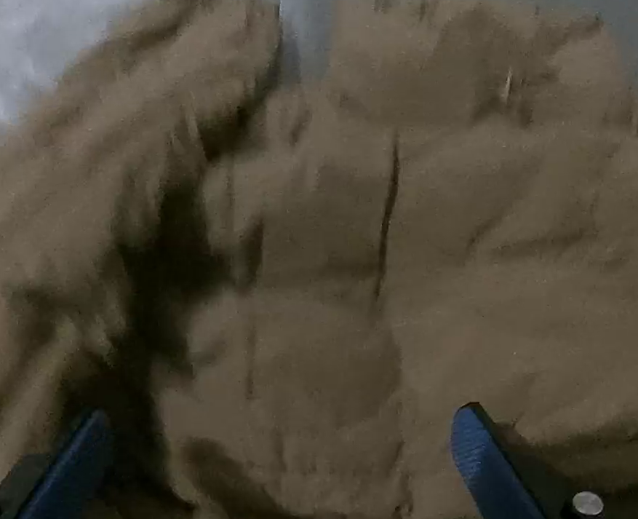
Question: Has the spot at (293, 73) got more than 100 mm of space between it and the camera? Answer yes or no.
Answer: yes

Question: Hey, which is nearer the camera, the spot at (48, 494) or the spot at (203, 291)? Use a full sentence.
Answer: Comparing the spot at (48, 494) with the spot at (203, 291), the nearer to the camera is the spot at (48, 494).

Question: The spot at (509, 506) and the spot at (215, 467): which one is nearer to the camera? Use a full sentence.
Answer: Of the spot at (509, 506) and the spot at (215, 467), the lower depth value goes to the spot at (509, 506).

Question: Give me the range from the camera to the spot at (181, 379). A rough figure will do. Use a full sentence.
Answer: The camera is separated from the spot at (181, 379) by 143 mm.

